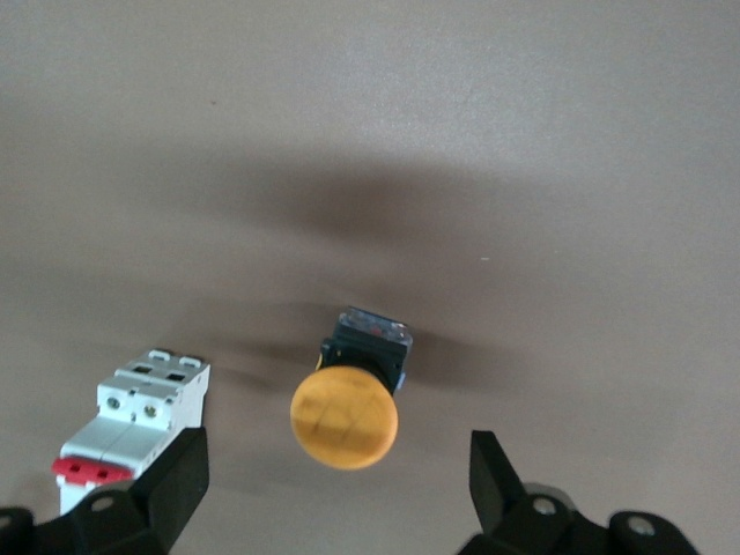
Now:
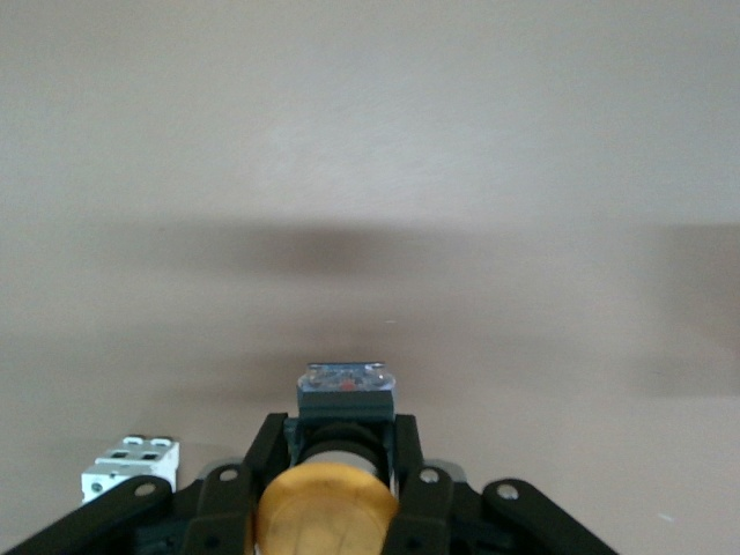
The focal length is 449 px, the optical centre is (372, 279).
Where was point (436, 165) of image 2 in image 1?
[583, 57]
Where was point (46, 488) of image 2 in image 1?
[62, 392]
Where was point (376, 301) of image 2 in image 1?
[471, 229]
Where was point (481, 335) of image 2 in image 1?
[595, 292]
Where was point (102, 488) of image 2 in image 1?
[119, 405]
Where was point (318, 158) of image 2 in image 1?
[427, 29]
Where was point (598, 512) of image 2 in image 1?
[690, 522]
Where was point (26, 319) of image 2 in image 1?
[46, 196]
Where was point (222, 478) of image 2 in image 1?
on the gripper
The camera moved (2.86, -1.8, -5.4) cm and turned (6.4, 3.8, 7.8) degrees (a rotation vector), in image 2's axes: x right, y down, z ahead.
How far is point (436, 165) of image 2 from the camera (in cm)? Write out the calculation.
In image 1: (583, 57)
Lens distortion: small
Corrected for the turn = (583, 57) rotated by (-6.4, -3.8, -7.8) degrees = (512, 99)
Shift in x = 512 − 436 = 76 px
Pixels from centre = 512 − 372 = 140 px
Depth = (focal length × move right − pixels from centre × move ahead) ÷ shift = (449 × 2.86 − 140 × (-5.4)) ÷ 76 = (1284.14 − (-756)) ÷ 76 = 2040.14 ÷ 76 = 26.8 cm
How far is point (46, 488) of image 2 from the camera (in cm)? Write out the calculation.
In image 1: (62, 392)
Lens distortion: small
Corrected for the turn = (62, 392) rotated by (-6.4, -3.8, -7.8) degrees = (25, 502)
Shift in x = 25 − 46 = -21 px
Pixels from centre = 25 − 372 = -347 px
Depth = (focal length × move right − pixels from centre × move ahead) ÷ shift = (449 × 2.86 − (-347) × (-5.4)) ÷ (-21) = (1284.14 − 1873.8) ÷ (-21) = -589.66 ÷ (-21) = 28.1 cm
